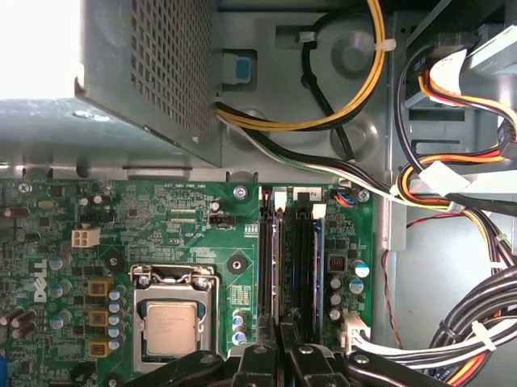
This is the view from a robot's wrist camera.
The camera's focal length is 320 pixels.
distance from the bluish stick at pixel [317, 265] to the processor at pixel [171, 330]: 9.4 centimetres
object width the processor: 3.1 centimetres
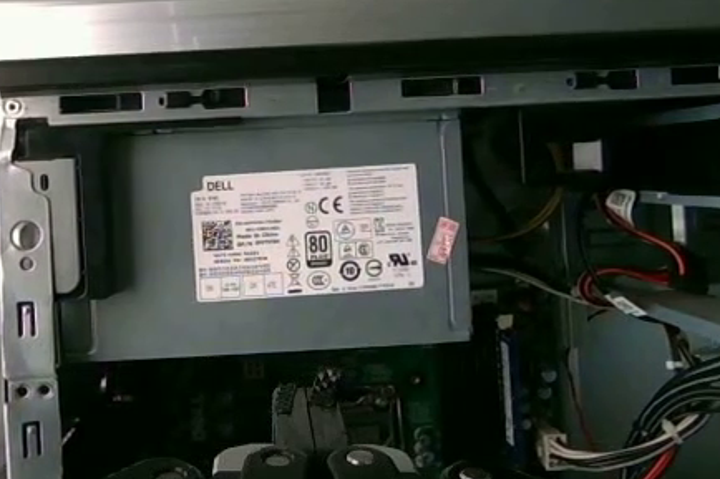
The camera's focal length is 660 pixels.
object width the power supply: 7.7 centimetres
